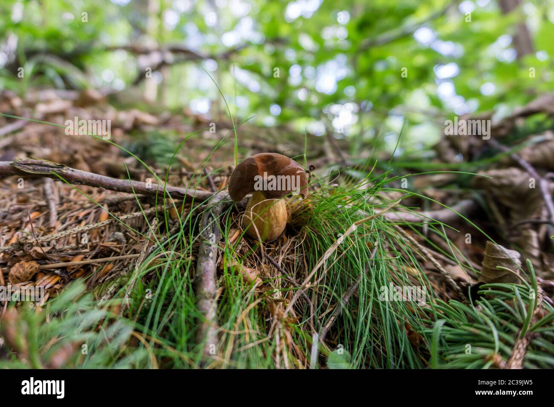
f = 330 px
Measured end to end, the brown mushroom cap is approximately 5.8cm.
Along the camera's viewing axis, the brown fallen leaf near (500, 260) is 26.9cm out.
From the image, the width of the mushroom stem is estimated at 3.7cm.
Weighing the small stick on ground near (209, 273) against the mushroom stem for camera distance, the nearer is the small stick on ground.
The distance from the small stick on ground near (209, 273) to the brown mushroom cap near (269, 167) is 8.9cm.
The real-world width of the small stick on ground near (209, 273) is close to 1.3cm.
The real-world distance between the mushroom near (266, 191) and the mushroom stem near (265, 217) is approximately 2.4cm.
